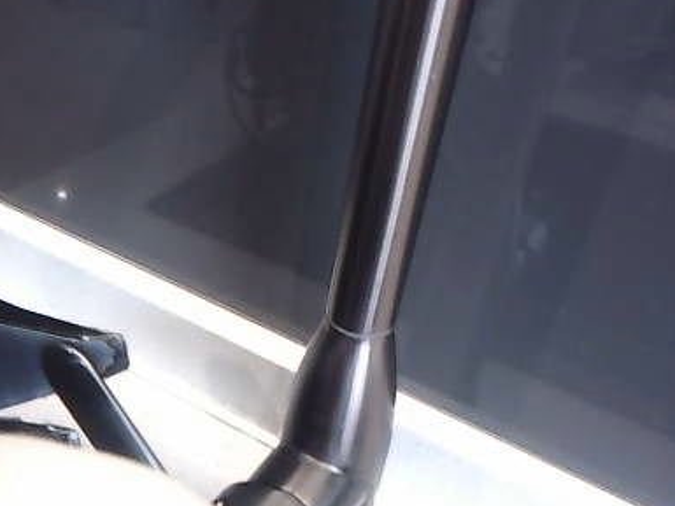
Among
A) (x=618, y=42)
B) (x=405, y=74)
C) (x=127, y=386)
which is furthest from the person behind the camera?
(x=127, y=386)

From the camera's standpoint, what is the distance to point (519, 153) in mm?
298

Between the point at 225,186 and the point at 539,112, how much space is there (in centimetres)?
14.5

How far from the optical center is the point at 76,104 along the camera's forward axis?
1.256 feet

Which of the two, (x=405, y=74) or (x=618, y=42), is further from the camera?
(x=618, y=42)

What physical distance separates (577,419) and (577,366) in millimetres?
26

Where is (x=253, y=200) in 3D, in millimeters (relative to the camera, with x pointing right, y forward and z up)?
(-38, 359, 24)

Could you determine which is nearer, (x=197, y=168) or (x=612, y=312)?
(x=612, y=312)

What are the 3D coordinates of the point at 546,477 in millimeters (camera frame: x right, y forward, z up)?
(90, 344, -97)

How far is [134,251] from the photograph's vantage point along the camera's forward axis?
41.1cm

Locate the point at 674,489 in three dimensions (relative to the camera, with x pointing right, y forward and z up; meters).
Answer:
(0.137, 0.328, -0.097)

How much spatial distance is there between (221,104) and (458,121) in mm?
105

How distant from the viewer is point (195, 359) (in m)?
0.404

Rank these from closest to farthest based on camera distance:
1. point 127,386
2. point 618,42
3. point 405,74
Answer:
point 405,74 → point 618,42 → point 127,386

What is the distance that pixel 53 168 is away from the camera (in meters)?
0.410

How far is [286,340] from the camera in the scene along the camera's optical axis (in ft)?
1.276

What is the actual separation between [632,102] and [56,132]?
0.881 feet

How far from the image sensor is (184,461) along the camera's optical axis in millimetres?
389

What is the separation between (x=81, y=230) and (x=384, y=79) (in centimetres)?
25.2

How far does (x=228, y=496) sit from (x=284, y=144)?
0.148 meters

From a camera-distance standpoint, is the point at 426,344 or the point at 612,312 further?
the point at 426,344

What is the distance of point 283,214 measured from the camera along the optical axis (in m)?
0.355

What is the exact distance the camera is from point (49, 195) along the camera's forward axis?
1.381ft
